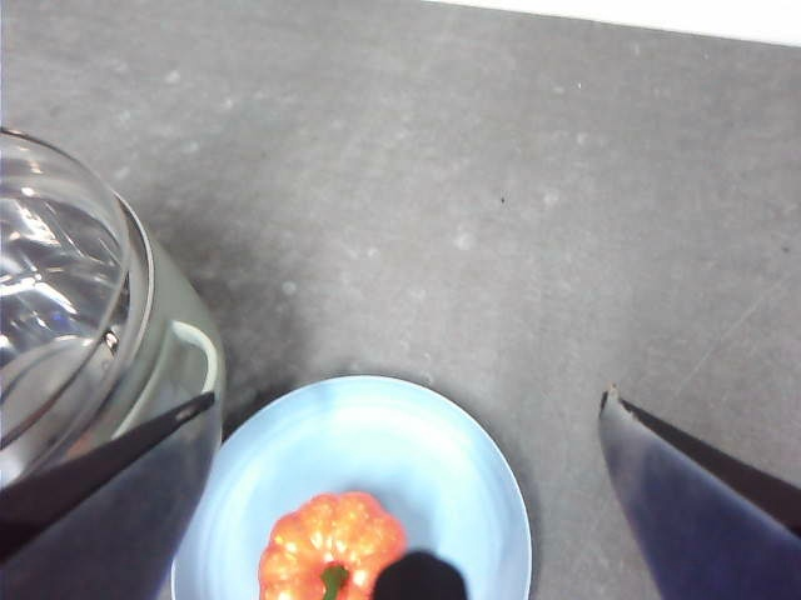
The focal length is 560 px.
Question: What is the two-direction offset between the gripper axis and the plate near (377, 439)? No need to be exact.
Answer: Left: 2 cm; down: 15 cm.

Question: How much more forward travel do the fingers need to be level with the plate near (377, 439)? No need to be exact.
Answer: 19 cm.

